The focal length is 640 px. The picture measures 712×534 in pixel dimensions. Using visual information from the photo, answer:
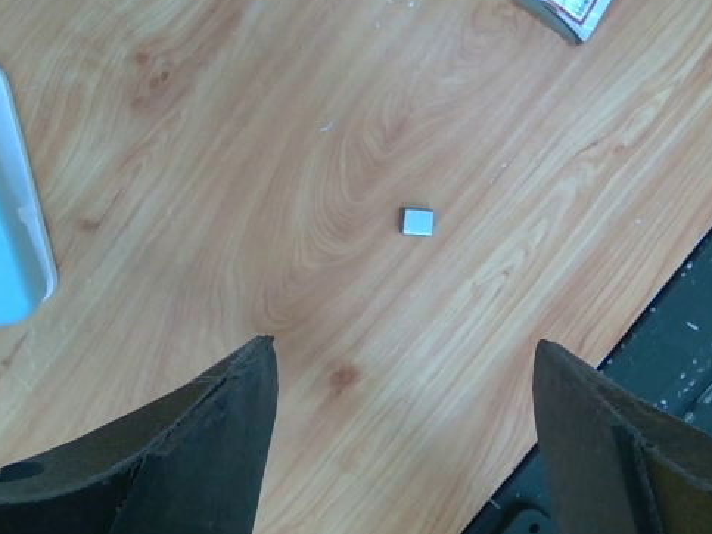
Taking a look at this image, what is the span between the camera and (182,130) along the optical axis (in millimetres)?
296

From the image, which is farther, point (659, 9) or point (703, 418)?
point (703, 418)

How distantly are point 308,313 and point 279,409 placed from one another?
5.3 centimetres

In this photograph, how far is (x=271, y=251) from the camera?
31.3 cm

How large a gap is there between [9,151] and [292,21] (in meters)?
0.13

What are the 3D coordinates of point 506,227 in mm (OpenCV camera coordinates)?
(78, -20, 324)

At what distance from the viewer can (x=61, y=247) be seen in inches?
11.83

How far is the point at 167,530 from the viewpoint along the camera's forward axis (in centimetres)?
8.2

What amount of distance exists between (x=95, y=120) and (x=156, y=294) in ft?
0.27

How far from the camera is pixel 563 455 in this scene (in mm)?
117

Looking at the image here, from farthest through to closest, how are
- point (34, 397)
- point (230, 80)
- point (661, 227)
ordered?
point (661, 227) > point (34, 397) > point (230, 80)

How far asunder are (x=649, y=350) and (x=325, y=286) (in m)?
0.19

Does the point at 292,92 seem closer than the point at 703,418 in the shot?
Yes

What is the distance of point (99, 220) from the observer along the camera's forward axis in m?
0.30

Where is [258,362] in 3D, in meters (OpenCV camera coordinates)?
(-0.019, 0.019, 0.131)

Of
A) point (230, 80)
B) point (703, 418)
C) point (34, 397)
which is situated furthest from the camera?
point (703, 418)

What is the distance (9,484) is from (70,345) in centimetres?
26.1

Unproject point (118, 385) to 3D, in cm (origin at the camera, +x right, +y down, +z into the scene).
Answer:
(-11.4, 5.8, 31.8)

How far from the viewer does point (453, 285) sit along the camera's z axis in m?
0.33

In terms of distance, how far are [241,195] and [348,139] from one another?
57 millimetres

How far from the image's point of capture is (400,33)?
29.7 cm

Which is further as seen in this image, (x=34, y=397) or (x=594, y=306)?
(x=594, y=306)

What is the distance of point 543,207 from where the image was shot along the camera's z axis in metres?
0.32
